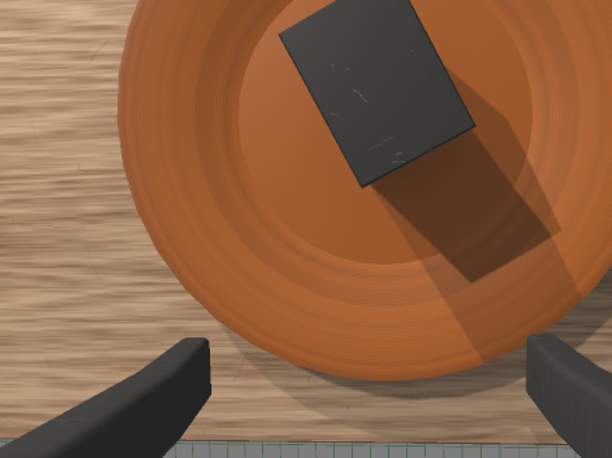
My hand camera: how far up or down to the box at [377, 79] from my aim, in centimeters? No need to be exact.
8 centimetres up.
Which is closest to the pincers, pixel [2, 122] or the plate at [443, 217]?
The plate.
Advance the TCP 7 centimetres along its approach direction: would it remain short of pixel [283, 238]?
Yes.
